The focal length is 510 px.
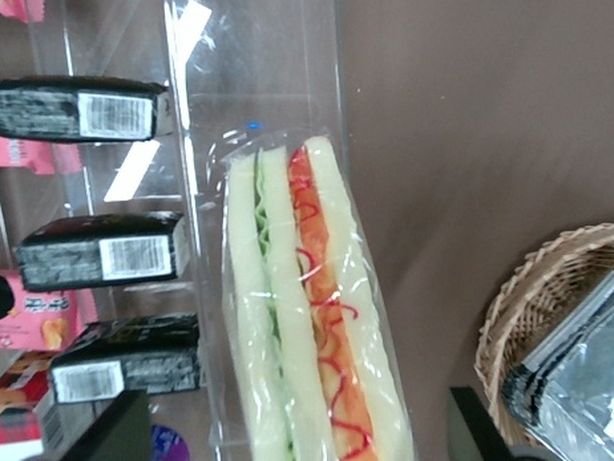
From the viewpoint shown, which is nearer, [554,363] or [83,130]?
[83,130]

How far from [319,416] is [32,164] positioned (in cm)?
25.1

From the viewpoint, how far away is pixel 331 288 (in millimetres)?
191

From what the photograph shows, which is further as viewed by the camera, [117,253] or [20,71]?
[20,71]

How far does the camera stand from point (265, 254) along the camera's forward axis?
0.205 m

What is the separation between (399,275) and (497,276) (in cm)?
8.3

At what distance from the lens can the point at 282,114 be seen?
0.377 m

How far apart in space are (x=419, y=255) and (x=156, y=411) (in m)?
0.242

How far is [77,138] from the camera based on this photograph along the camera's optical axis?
24.0 centimetres

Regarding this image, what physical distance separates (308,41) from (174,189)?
0.480 ft

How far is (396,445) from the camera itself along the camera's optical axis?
164 mm

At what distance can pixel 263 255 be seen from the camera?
204mm

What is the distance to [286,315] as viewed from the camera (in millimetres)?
188

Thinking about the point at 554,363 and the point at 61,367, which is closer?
the point at 61,367

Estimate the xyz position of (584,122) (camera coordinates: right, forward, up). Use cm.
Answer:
(21.8, 38.7, 8.5)

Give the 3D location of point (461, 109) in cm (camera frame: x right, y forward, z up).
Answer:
(11.8, 38.2, 9.2)

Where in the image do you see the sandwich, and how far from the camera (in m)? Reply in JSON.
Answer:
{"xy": [310, 336], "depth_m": 0.183}

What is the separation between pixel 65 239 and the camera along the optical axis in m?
0.250
